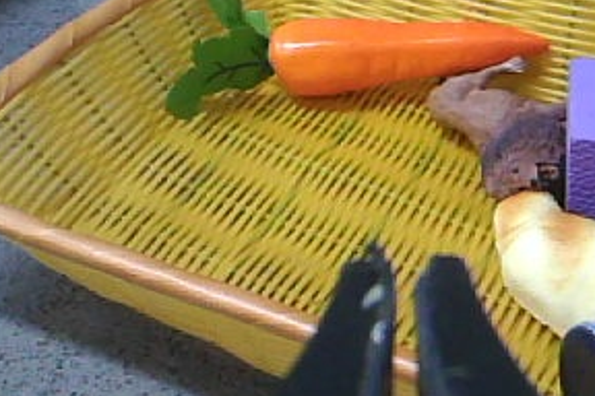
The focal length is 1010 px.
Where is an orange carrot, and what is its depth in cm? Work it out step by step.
Position in the image: (325, 56)
Opposite edges: (269, 57), (513, 57)
Size in the image = 513 - 269 = 244 px
True size ~ 12.3 cm
Distance = focal length * true size / size in the image = 1010 * 12.3 / 244 = 50.9 cm
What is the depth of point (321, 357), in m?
0.09
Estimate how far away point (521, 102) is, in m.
0.48
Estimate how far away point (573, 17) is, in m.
0.52
